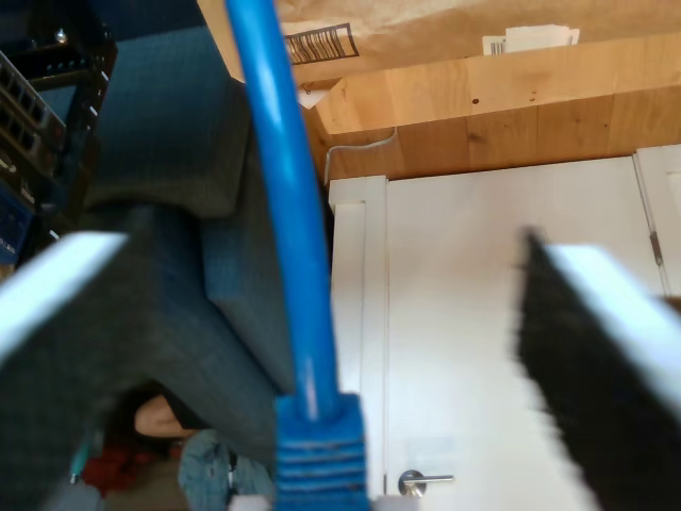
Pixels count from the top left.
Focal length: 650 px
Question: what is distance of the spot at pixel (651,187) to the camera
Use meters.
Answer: About 2.045 m.

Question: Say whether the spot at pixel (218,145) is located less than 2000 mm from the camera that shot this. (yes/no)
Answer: Yes

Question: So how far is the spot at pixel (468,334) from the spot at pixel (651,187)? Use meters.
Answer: I get 0.777 m.

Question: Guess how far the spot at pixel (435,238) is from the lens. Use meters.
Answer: It's 2.115 m away.

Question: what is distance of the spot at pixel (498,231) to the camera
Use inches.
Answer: About 83.2 in.

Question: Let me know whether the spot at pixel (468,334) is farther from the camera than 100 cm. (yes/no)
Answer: Yes

